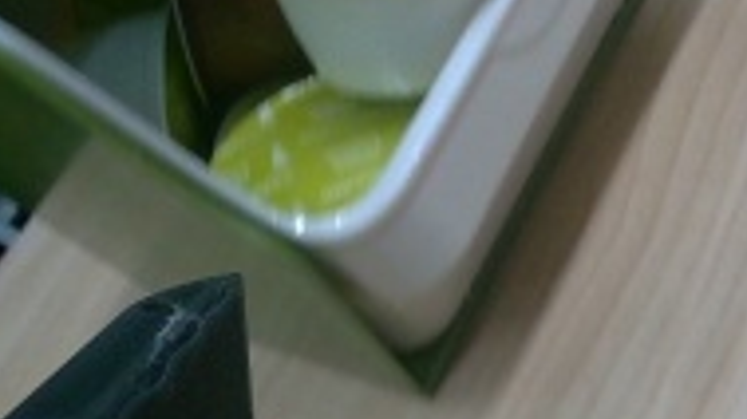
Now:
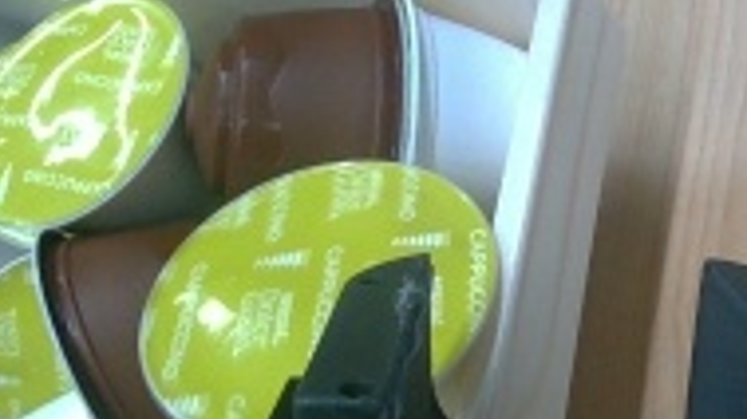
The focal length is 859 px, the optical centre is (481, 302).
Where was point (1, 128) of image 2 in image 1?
out of view
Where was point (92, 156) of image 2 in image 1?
out of view
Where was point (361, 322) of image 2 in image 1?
on the gripper
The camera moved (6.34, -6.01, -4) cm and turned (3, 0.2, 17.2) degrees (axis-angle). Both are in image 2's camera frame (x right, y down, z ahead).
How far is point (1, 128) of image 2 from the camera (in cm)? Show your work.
In image 1: out of view, so can't triangulate
Depth: about 16.8 cm
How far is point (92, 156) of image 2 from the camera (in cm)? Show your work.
In image 1: out of view, so can't triangulate
Depth: about 15.8 cm
